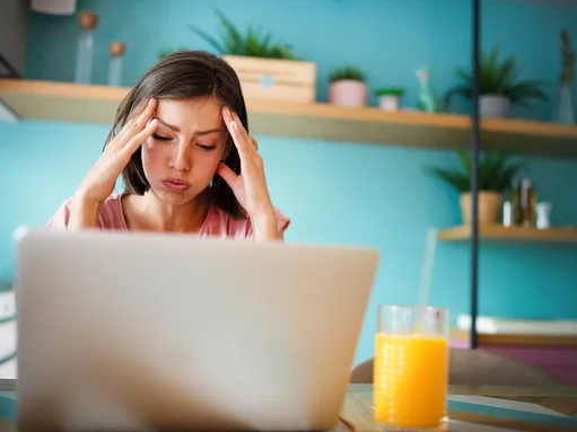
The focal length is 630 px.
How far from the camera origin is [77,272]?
1.56ft

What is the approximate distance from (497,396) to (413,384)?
0.33 metres

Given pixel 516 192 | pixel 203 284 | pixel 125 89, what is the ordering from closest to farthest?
1. pixel 203 284
2. pixel 125 89
3. pixel 516 192

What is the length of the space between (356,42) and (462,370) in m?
1.61

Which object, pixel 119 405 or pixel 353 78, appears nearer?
pixel 119 405

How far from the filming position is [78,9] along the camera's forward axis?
2.28 m

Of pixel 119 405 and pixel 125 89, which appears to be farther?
pixel 125 89

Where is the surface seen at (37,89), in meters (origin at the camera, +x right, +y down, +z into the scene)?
(-0.77, -0.39, 1.93)

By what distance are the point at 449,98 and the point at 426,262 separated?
0.67 meters

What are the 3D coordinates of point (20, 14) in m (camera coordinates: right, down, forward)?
(-0.90, -0.68, 2.13)

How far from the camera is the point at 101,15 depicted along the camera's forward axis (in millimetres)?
2307

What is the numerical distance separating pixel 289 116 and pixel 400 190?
24.4 inches

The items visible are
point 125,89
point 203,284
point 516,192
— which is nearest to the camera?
point 203,284

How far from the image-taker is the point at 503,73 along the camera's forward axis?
2352 mm

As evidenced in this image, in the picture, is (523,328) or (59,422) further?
(523,328)

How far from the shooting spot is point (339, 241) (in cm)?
240

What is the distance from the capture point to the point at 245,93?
2072 mm

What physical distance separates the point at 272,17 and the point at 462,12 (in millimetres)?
801

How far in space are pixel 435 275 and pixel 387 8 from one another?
109 centimetres

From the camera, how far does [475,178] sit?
220 cm

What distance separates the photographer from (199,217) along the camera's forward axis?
1.45 m

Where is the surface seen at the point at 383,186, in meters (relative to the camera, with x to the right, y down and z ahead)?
(0.37, -0.12, 2.47)

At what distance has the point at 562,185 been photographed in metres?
2.62
